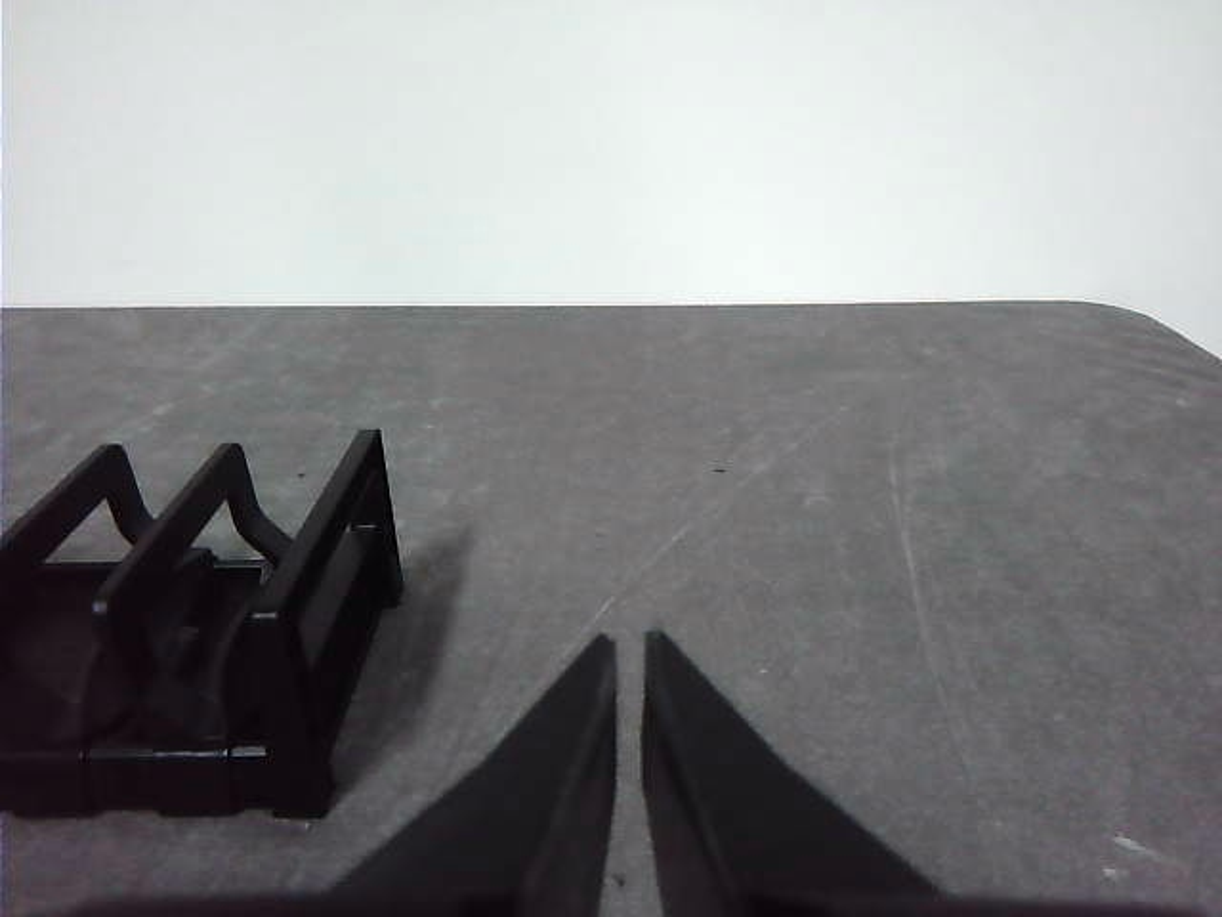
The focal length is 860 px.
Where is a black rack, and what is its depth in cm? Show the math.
Location: (176, 679)
Opposite edges: (201, 469), (201, 812)
Size in pixels = 812 - 469 = 343 px
True size ≈ 11.5 cm
Depth = focal length × true size / size in pixels = 860 × 11.5 / 343 = 28.8 cm
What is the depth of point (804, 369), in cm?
60.0
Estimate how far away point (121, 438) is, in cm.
49.8
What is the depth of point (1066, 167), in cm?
69.0
